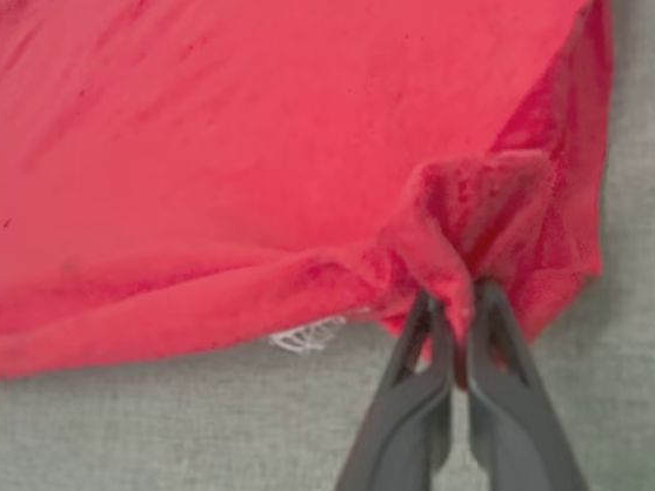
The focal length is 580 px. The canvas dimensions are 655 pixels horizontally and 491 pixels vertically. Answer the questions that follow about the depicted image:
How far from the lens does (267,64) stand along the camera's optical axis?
0.215 metres

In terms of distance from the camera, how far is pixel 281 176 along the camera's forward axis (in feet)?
0.603

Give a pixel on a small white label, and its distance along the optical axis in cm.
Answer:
[306, 335], 15.3 cm

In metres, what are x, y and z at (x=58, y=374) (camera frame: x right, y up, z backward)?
(-0.087, -0.043, -0.209)

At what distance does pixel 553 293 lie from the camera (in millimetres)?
111

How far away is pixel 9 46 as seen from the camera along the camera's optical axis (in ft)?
1.224

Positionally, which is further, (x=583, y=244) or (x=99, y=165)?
(x=99, y=165)

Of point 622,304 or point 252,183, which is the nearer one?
point 622,304

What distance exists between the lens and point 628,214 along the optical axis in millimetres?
118

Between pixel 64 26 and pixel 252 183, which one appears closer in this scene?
pixel 252 183

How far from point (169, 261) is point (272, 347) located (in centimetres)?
4.7

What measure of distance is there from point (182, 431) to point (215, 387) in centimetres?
1.5

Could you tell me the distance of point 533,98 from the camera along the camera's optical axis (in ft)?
0.444

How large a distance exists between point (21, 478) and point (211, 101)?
5.53 inches

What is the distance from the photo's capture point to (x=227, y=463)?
0.509ft

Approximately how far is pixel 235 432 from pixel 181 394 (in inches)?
0.95

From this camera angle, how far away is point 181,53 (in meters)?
0.251

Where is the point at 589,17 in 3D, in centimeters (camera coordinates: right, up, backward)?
(6.7, 6.0, -14.1)
